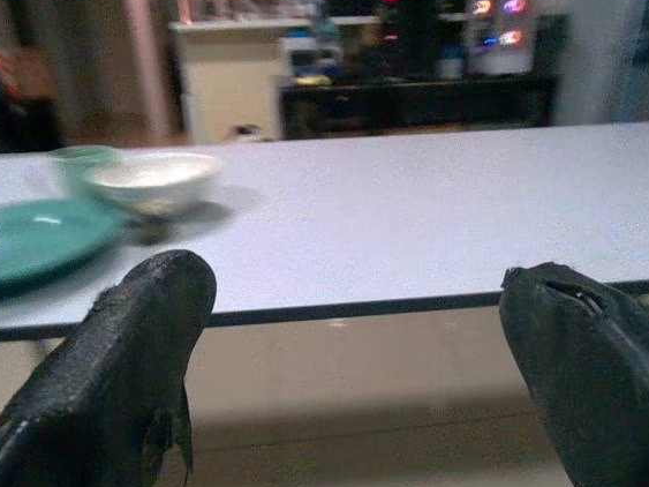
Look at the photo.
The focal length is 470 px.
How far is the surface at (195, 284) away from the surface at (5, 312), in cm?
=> 35.7 centimeters.
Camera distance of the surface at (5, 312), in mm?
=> 365 millimeters.
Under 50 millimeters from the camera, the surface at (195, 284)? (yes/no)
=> No.
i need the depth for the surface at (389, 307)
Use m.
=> 0.388 meters.
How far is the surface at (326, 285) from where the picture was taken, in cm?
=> 40.9 centimeters.
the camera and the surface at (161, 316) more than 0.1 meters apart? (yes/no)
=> No.
